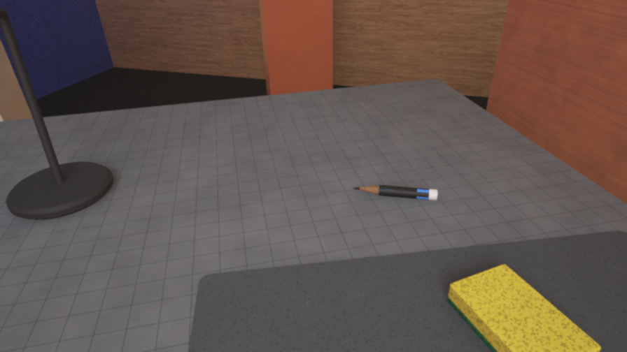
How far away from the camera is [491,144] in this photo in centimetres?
72.1

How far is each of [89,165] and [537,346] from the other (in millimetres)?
650

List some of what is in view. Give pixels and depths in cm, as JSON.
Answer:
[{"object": "marker", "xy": [401, 192], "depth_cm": 57.9}]

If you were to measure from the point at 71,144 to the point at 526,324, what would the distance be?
2.542 ft

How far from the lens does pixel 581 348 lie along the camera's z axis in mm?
345

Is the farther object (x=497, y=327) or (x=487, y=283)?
(x=487, y=283)

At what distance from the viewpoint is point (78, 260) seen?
492mm

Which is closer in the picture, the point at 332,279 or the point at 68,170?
the point at 332,279

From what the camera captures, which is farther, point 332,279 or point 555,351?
point 332,279

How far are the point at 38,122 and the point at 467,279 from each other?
59.7cm

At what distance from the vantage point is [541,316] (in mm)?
373

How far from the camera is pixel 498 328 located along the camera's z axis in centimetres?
36.3

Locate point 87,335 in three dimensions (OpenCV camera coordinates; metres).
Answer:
(-0.221, 0.156, 0.401)

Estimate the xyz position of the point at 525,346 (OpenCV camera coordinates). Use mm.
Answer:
(180, 145, 347)

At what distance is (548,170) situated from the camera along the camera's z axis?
0.64m

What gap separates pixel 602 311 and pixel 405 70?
8.194 feet

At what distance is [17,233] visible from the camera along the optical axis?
0.54m

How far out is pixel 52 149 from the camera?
0.59 meters
